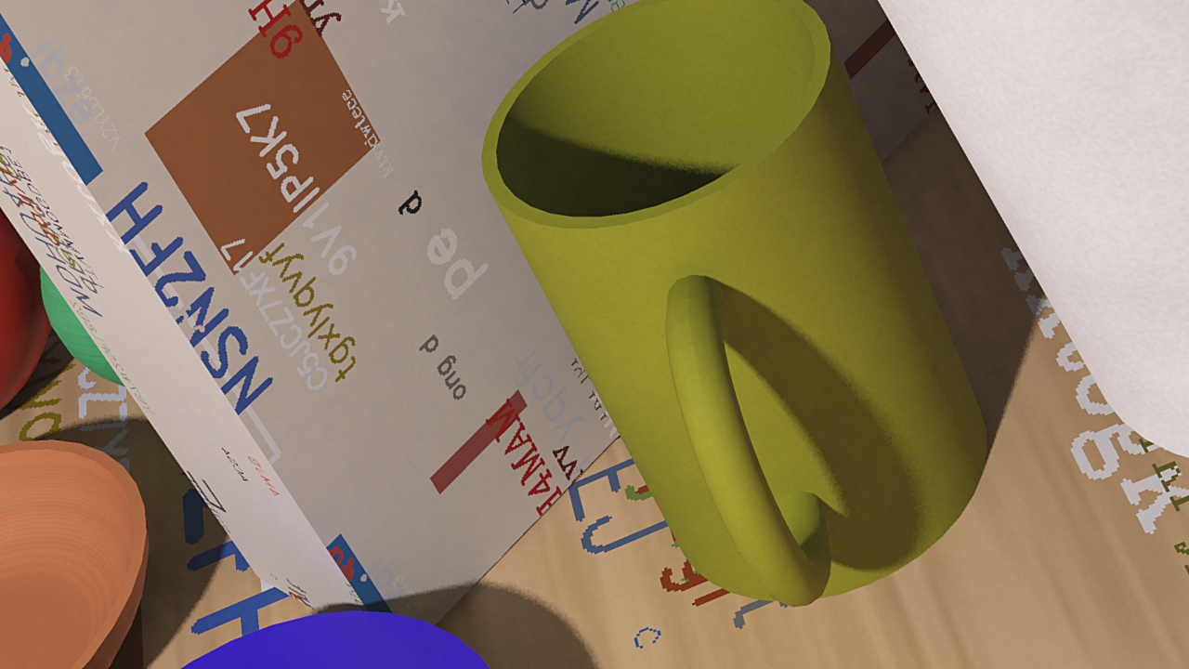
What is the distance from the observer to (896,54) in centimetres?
59.5

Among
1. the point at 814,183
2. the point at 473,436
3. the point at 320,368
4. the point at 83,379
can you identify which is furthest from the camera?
the point at 83,379

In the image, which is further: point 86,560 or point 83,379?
point 83,379

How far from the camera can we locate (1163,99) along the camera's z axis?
271mm

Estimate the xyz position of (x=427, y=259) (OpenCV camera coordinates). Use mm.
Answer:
(-34, -15, 517)

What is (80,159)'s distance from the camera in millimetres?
456

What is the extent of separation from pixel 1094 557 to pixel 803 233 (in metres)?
0.090

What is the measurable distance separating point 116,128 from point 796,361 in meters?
0.130

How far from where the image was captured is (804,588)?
461mm

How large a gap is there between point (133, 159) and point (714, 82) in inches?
4.61

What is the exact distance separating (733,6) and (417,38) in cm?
6.2

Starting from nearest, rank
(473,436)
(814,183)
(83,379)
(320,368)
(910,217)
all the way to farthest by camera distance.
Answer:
(814,183) → (320,368) → (473,436) → (910,217) → (83,379)

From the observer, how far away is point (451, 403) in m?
0.532

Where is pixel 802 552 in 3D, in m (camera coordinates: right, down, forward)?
(0.037, 0.039, 0.458)

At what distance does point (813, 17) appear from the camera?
1.548 feet

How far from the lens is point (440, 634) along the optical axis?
1.668 ft

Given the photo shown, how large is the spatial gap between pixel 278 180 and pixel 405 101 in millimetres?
32

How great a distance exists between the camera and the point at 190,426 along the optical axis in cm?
52.7

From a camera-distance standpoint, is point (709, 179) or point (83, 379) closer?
point (709, 179)

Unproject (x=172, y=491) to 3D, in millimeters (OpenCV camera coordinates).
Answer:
(-101, 38, 615)

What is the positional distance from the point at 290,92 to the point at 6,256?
0.178 metres

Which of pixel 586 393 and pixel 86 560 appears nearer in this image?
pixel 586 393

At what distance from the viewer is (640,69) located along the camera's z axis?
1.655ft
